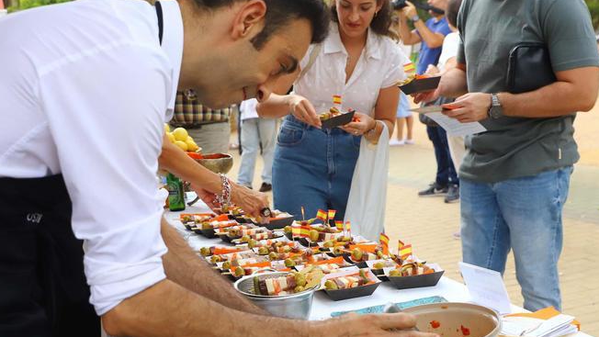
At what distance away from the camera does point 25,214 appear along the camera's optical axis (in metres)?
1.23

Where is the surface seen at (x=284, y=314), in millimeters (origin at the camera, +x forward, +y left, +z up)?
(1551, 34, -323)

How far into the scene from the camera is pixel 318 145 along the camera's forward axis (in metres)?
2.95

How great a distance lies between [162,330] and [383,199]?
1.93 m

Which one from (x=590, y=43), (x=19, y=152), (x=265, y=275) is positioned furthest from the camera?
(x=590, y=43)

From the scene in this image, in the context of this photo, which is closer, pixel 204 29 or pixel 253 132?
pixel 204 29

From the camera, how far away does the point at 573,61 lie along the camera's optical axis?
2324 millimetres

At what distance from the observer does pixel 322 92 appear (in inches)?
120

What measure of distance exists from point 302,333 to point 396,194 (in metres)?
6.15

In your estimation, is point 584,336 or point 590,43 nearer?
point 584,336

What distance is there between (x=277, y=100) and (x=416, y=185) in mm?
4956

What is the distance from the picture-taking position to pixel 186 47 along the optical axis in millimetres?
1270

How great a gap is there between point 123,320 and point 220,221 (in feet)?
5.11

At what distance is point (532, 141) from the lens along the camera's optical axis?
8.02 ft

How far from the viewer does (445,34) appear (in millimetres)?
7240

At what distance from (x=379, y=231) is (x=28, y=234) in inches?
77.0

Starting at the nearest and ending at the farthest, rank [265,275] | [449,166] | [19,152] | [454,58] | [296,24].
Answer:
[19,152] → [296,24] → [265,275] → [454,58] → [449,166]

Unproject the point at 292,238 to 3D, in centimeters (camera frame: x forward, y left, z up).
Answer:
(239, 2, -24)

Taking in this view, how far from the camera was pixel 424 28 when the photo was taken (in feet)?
23.5

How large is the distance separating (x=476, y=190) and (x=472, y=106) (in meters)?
0.38

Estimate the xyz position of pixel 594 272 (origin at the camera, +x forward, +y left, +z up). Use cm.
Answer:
(442, -183, -65)

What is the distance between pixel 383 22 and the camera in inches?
120

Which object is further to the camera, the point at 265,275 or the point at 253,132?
the point at 253,132
